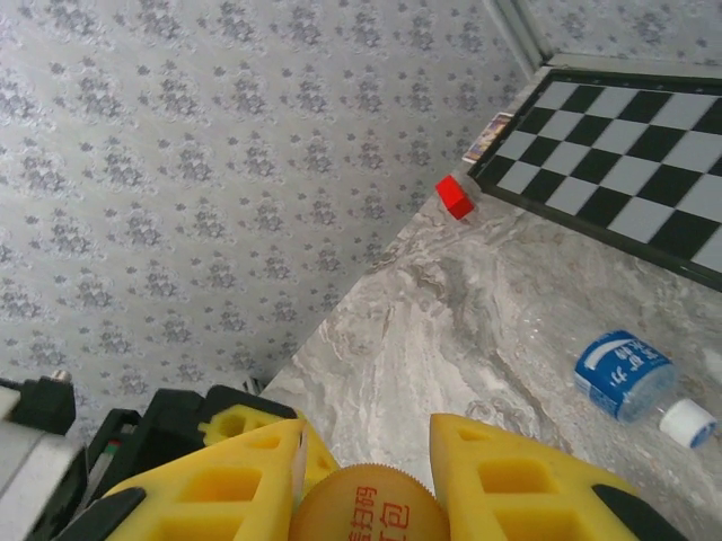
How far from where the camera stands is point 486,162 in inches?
22.98

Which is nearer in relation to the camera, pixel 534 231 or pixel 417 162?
pixel 534 231

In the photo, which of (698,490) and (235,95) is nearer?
(698,490)

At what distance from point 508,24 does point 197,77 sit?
0.463 m

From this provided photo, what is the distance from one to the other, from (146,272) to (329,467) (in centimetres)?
54.1

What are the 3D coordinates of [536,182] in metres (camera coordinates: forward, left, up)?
(0.512, -0.203, 0.104)

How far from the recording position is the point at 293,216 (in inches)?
26.77

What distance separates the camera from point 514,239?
544 mm

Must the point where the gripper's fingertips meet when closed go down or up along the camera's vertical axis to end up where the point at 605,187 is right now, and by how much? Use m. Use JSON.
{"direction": "up", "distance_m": 0.121}

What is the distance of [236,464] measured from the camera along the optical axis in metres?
0.071

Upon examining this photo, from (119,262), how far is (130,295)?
56 mm

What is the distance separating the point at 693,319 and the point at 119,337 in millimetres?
710

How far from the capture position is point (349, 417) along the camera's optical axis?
583 millimetres

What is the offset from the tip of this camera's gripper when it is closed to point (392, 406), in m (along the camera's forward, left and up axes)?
(0.452, -0.035, -0.132)

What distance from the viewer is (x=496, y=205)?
59.2 cm

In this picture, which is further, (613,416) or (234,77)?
(234,77)

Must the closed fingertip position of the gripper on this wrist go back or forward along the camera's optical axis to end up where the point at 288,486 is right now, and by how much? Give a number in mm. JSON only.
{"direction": "back", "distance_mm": 27}

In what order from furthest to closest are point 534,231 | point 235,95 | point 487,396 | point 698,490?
1. point 235,95
2. point 534,231
3. point 487,396
4. point 698,490

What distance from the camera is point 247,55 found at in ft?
1.814

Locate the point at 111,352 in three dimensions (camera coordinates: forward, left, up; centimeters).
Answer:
(66.2, 38.0, -12.3)

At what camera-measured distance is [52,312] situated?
602 mm

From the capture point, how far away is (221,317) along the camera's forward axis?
710 millimetres

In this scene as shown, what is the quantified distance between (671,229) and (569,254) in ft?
0.366

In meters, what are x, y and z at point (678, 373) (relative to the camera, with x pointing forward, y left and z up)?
(0.363, -0.263, -0.086)

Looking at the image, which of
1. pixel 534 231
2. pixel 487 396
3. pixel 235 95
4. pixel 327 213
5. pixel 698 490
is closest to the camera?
pixel 698 490

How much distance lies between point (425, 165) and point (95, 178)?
481 millimetres

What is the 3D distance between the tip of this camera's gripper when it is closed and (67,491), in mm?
95
